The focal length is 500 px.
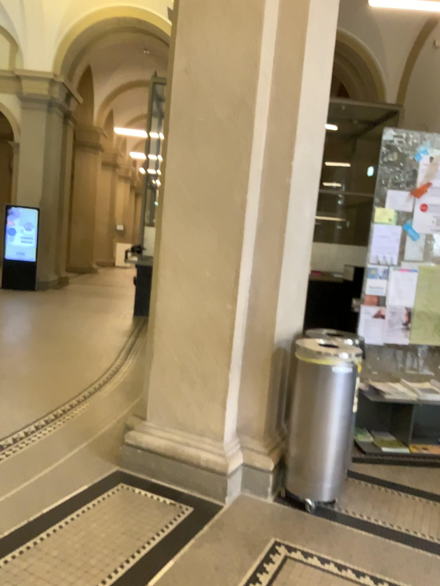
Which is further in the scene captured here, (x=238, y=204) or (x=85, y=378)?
(x=85, y=378)

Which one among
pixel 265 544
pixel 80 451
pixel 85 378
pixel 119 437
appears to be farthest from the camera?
pixel 85 378

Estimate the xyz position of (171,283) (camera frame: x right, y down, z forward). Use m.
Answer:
(-0.29, -0.04, 2.92)

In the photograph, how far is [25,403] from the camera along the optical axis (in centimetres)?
396

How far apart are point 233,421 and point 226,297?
0.72 meters

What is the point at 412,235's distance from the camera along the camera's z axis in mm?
3797

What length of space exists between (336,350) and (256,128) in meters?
1.29

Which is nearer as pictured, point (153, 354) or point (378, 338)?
point (153, 354)

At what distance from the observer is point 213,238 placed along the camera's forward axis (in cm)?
278

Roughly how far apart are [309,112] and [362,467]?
235 cm

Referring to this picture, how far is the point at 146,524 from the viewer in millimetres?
2453

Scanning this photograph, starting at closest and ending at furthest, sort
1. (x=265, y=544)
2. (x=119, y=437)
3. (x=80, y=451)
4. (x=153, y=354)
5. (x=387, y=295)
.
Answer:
1. (x=265, y=544)
2. (x=153, y=354)
3. (x=80, y=451)
4. (x=119, y=437)
5. (x=387, y=295)

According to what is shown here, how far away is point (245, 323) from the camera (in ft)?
9.36

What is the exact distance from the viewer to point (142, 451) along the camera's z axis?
2.94 meters

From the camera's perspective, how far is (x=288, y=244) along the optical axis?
2963mm

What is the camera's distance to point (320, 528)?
2566 mm

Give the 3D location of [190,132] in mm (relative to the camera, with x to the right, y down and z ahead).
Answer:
(-175, -903, 2820)

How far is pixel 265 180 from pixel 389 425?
2.18 m

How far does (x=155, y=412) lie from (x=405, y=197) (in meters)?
2.44

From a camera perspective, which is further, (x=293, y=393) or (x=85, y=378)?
(x=85, y=378)

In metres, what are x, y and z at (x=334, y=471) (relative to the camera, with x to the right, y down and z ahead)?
(0.63, 1.00, 2.74)

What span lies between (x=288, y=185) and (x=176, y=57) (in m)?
0.98

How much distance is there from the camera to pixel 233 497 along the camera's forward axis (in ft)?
9.05
